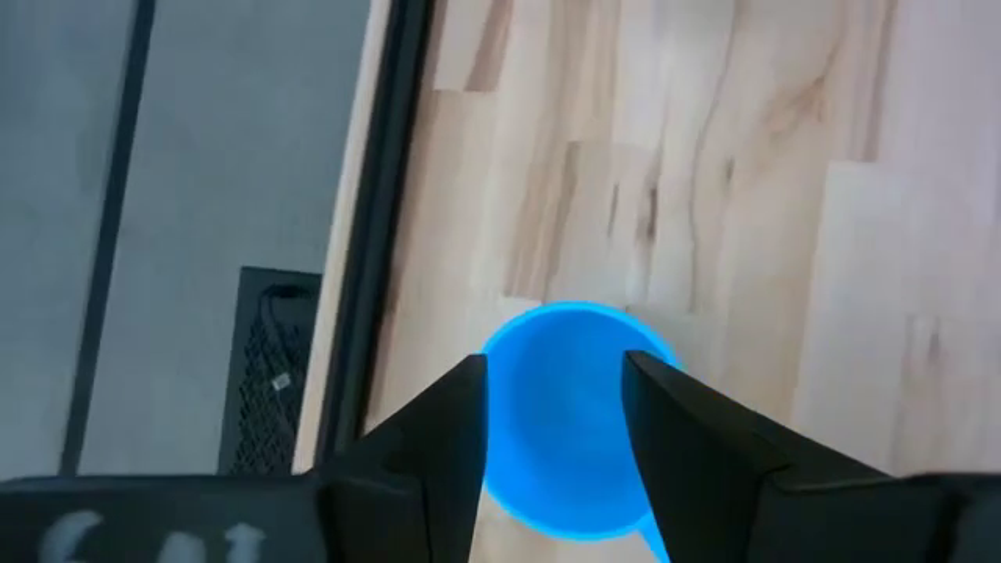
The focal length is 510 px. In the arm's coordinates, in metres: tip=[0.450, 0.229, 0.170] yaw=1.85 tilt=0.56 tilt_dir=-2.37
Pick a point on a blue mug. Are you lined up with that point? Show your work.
Blue mug: pixel (565, 484)
Spot straight below the gripper: (617, 363)
Error right in the picture ≈ -0.017 m
Error up in the picture ≈ -0.048 m
Picture right, in the arm's axes = (cos(yaw), sin(yaw)) = (cos(1.85), sin(1.85)) = (-0.276, 0.961)
Picture up, in the arm's axes = (-sin(yaw), cos(yaw)) = (-0.961, -0.276)
Move = error right * picture right + error up * picture up = -0.017 * (-0.276, 0.961) + (-0.048) * (-0.961, -0.276) = (0.051, -0.003) m
Target = tip + move = (0.450, 0.229) + (0.051, -0.003) = (0.501, 0.226) m
Length of the move = sqrt(0.051^2 + (-0.003)^2) = 0.051 m
Lined up (within 0.02 m)? 0.051 >= 0.02, so no
